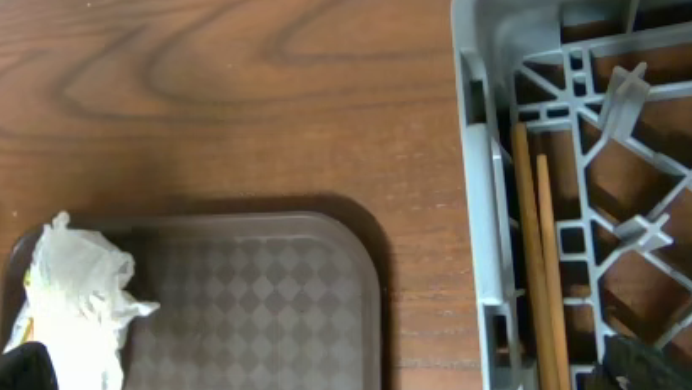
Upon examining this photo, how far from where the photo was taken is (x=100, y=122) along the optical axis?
16.15 inches

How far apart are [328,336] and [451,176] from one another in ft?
0.381

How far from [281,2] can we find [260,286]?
188 mm

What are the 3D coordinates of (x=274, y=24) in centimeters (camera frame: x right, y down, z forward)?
(-4.9, -11.5, 36.5)

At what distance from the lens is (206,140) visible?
0.373 meters

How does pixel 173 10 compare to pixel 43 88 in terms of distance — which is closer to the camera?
pixel 173 10

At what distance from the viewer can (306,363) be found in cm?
32.2

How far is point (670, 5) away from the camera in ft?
0.851

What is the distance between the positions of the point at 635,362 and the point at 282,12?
32.8 centimetres

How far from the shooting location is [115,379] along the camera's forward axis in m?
0.360

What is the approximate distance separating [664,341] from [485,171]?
0.419 ft

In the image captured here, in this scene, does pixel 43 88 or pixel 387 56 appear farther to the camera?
pixel 43 88

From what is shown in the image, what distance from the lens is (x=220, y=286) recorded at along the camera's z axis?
0.350 metres

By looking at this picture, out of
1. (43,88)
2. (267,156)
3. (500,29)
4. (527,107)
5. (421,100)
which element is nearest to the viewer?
(500,29)

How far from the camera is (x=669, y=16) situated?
0.266 m

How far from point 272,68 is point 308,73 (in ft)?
0.089

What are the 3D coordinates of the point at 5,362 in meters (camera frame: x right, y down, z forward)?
(-0.053, 0.026, 0.082)

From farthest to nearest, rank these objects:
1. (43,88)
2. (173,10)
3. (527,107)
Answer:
(43,88) > (173,10) > (527,107)

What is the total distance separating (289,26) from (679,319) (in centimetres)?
27.3

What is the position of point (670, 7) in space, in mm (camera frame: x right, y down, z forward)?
(152, -88, 262)

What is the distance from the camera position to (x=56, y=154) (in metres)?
0.423

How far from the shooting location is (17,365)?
0.083 meters

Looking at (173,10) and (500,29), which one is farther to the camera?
(173,10)
